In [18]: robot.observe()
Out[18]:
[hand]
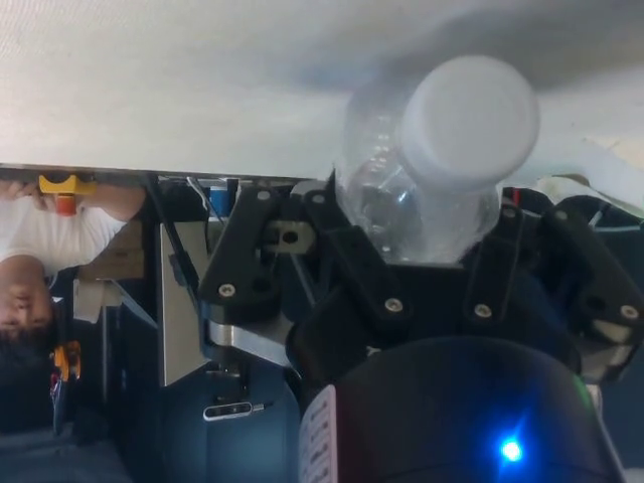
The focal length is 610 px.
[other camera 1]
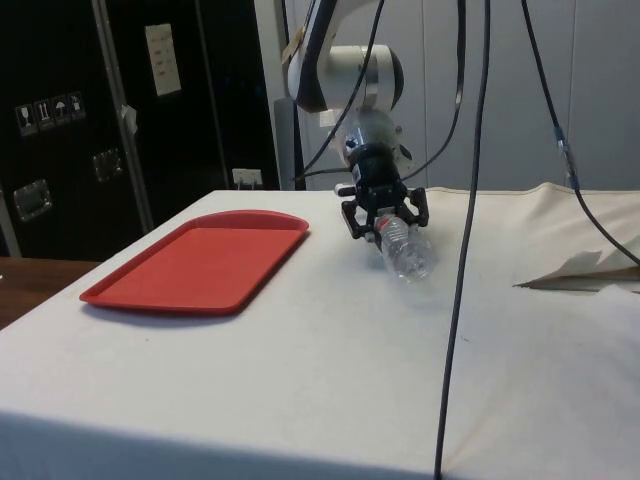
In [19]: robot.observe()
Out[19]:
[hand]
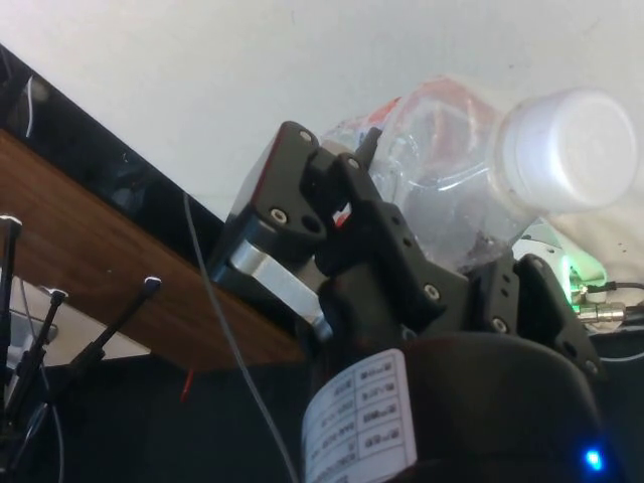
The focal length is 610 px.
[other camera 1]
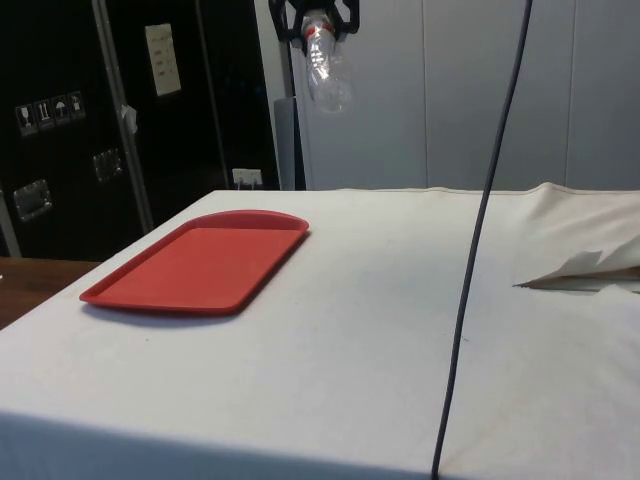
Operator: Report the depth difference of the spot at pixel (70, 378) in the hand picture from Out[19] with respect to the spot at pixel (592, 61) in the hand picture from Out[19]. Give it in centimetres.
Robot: 49.0 centimeters
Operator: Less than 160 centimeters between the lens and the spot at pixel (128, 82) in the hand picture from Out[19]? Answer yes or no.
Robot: yes
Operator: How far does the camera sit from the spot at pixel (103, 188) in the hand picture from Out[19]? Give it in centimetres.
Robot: 92.1 centimeters
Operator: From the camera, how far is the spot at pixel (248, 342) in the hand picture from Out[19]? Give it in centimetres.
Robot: 130.7 centimeters
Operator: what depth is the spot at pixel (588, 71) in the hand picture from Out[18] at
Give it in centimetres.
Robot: 22.2 centimeters
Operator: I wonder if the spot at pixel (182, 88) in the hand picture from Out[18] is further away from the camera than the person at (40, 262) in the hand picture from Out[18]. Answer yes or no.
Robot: no
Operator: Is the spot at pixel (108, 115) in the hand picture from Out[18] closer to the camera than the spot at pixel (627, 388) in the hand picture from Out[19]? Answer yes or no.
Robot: yes
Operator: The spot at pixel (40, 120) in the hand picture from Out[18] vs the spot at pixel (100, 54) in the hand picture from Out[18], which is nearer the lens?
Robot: the spot at pixel (100, 54) in the hand picture from Out[18]
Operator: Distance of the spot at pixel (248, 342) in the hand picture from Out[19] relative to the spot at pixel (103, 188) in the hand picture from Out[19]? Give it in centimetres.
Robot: 51.1 centimeters
